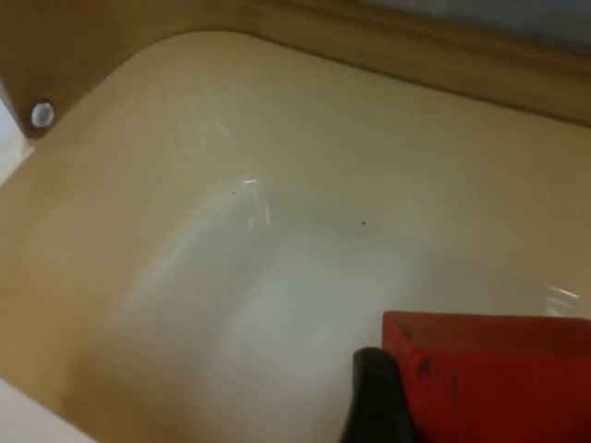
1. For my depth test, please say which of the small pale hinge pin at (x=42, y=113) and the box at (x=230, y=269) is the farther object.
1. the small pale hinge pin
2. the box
2
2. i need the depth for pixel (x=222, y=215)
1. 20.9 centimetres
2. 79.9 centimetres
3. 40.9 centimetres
3
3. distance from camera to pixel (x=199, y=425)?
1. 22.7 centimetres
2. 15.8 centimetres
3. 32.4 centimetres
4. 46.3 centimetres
3
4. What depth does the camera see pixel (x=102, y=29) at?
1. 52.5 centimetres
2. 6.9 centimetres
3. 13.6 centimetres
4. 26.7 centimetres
4
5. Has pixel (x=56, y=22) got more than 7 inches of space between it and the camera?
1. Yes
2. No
1
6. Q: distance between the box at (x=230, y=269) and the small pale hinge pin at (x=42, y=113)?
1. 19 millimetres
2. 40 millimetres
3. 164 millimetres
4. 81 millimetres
3
